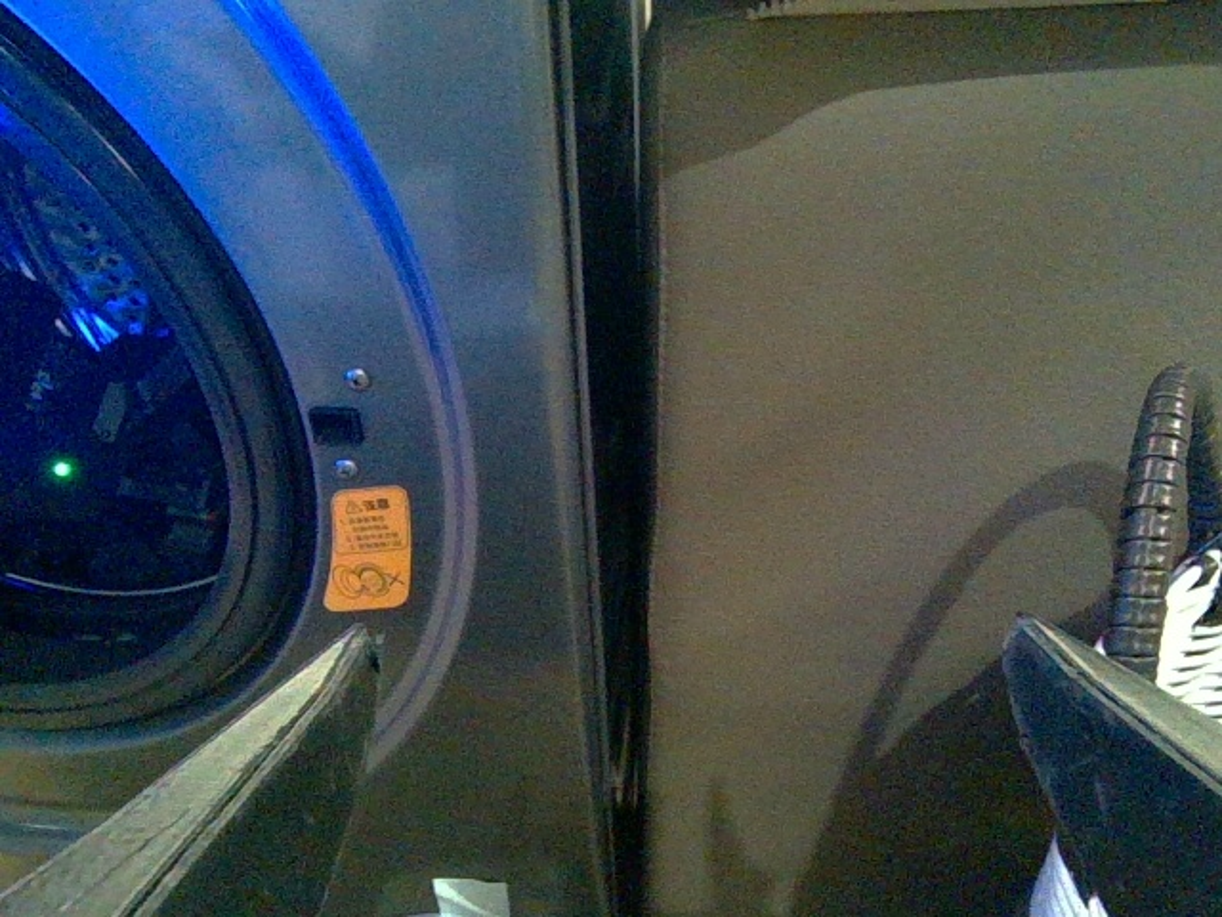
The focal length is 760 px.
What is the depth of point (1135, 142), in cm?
22.5
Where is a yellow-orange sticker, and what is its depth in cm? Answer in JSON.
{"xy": [367, 547], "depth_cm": 30.4}
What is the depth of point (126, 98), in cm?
22.5
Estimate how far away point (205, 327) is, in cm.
26.6
